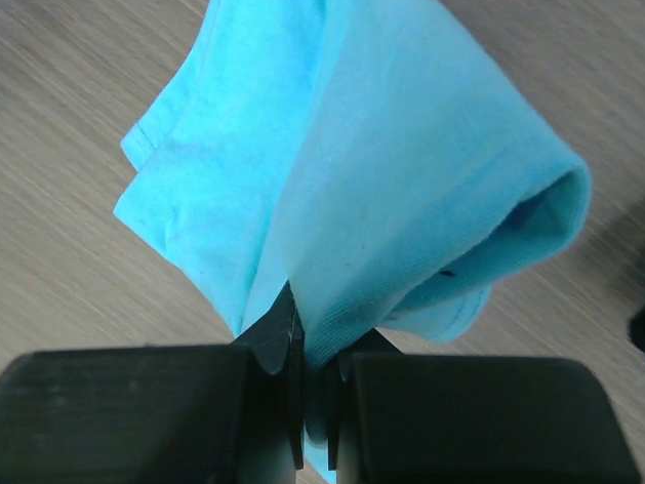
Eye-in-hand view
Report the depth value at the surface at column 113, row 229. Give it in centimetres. around 27.6 cm
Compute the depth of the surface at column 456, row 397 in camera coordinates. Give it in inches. around 1.3 in
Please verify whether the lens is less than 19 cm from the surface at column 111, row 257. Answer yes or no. no
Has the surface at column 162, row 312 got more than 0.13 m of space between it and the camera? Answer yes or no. yes
